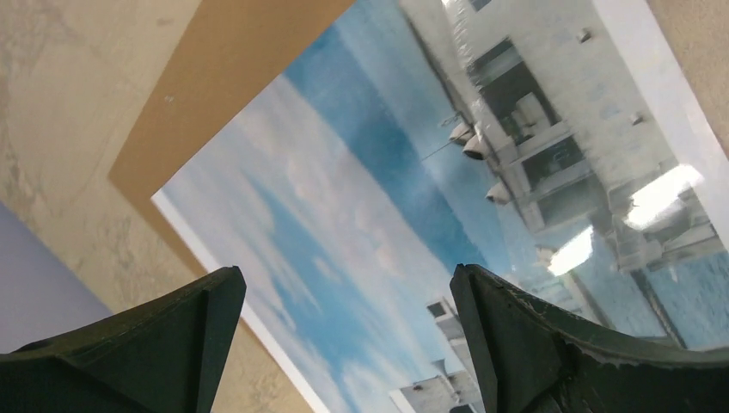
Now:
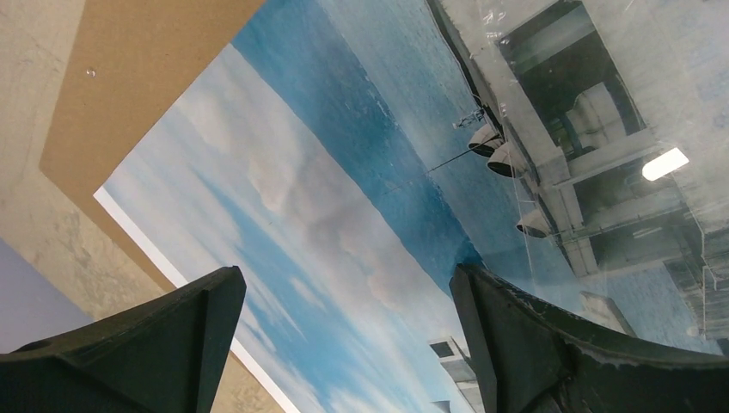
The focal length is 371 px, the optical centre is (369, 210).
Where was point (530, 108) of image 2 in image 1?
[488, 111]
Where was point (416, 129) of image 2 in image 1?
[413, 129]
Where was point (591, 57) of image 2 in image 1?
[523, 76]
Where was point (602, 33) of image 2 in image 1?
[527, 62]
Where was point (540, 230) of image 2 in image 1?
[502, 198]
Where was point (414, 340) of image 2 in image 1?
[415, 304]
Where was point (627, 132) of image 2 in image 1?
[551, 124]
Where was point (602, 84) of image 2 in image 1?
[531, 93]
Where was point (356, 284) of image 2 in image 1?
[367, 257]
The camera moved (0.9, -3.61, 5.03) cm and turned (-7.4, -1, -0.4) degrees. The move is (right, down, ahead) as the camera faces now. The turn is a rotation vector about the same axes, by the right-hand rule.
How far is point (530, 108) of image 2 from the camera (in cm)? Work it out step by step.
Same point in image 1: (488, 111)
Lens distortion: small
With the camera's turn undone = (488, 111) rotated by (7.4, 1, 0.4) degrees = (502, 58)
Parallax in y = 58 - 108 = -50 px
Pixels from centre = 58 - 210 = -152 px
Depth = (focal length × move down - pixels from centre × move ahead) / parallax = (371 × (-3.61) - (-152) × 5.03) / (-50) = (-1339.31 - (-764.56)) / (-50) = -574.75 / (-50) = 11.5 cm
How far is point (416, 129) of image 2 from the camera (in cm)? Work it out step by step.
Same point in image 1: (413, 129)
Lens distortion: small
With the camera's turn undone = (413, 129) rotated by (7.4, 1, 0.4) degrees = (422, 77)
Parallax in y = 77 - 129 = -52 px
Pixels from centre = 77 - 210 = -133 px
Depth = (focal length × move down - pixels from centre × move ahead) / parallax = (371 × (-3.61) - (-133) × 5.03) / (-52) = (-1339.31 - (-668.99)) / (-52) = -670.32 / (-52) = 12.9 cm
